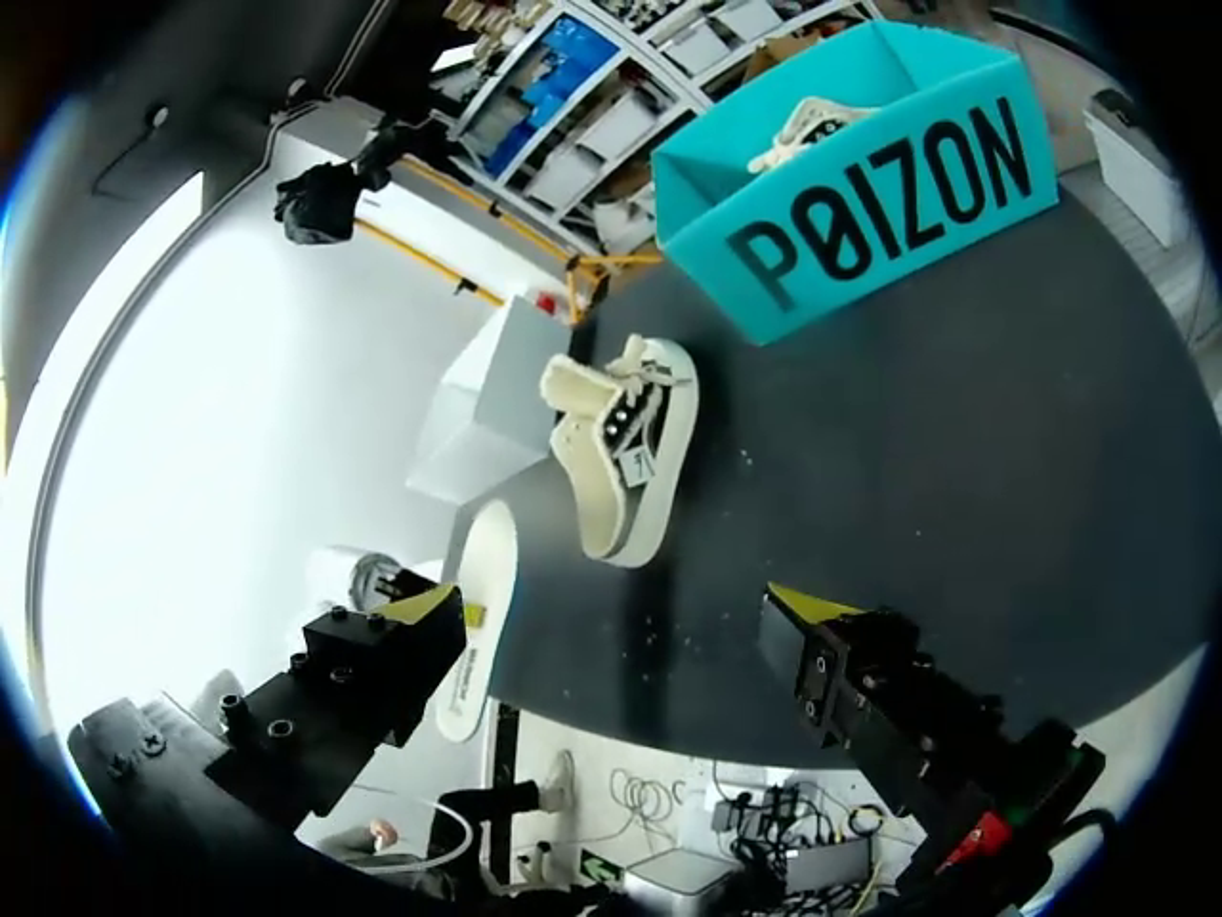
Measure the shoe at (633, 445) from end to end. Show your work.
Physical size ≈ 18.7 cm
Edges: (611, 363), (660, 542)
Size in the image = √((660 - 611)² + (542 - 363)²) = 186 px
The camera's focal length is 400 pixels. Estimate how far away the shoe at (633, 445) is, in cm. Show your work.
Depth = focal length · physical size / size in the image = 400 · 18.7 / 186 = 40.2 cm
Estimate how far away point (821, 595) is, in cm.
25.0
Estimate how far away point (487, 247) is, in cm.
213.0
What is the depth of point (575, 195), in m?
2.068
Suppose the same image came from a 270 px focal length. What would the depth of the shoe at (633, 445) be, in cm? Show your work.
Depth = focal length · physical size / size in the image = 270 · 18.7 / 186 = 27.1 cm
